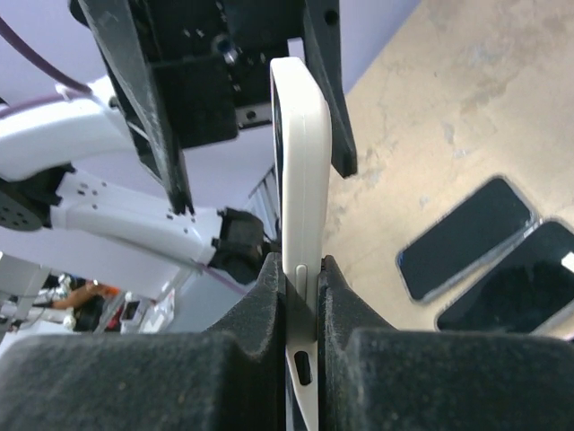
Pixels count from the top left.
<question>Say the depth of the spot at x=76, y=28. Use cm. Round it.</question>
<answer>62 cm</answer>
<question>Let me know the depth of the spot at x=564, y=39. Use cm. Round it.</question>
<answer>40 cm</answer>
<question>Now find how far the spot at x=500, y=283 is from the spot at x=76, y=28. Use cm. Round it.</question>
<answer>69 cm</answer>
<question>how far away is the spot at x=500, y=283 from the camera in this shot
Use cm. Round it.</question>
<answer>34 cm</answer>
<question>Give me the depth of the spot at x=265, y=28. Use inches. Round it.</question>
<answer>8 in</answer>
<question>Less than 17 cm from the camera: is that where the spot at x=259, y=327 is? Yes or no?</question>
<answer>yes</answer>
